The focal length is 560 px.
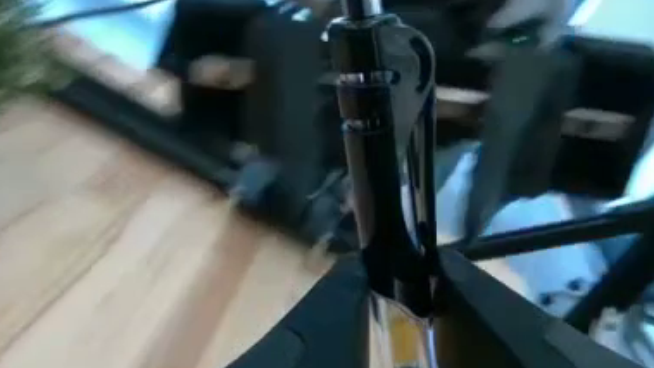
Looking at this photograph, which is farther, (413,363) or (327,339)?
(413,363)

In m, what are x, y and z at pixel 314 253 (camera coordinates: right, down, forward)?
(-0.013, 0.076, 0.618)

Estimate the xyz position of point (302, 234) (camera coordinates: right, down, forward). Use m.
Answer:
(-0.026, 0.055, 0.622)

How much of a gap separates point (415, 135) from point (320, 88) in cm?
11.1

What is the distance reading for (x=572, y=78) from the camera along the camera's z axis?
0.195m

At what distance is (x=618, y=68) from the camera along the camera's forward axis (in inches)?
7.77

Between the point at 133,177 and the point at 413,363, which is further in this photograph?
the point at 133,177

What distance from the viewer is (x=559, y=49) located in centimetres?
19.6

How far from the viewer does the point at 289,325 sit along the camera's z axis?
0.074 m

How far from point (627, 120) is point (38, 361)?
36.8 centimetres

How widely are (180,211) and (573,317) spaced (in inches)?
17.75

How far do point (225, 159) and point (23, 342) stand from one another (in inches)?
12.40

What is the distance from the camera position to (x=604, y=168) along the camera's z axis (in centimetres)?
21.5

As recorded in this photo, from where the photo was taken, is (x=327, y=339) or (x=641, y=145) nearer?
(x=327, y=339)

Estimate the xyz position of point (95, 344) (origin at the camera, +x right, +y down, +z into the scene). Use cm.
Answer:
(-16.2, 11.3, 39.9)

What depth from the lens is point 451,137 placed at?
0.726 feet

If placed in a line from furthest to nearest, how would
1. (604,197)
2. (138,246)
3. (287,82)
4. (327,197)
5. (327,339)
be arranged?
1. (327,197)
2. (138,246)
3. (604,197)
4. (287,82)
5. (327,339)

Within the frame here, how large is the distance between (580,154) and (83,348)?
0.343 metres

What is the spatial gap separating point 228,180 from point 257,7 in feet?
1.392

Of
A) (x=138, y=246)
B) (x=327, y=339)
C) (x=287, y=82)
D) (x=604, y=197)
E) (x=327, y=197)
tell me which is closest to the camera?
(x=327, y=339)

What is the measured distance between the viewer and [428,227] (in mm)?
94

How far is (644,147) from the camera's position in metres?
0.206

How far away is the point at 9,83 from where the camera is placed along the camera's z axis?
38.1cm
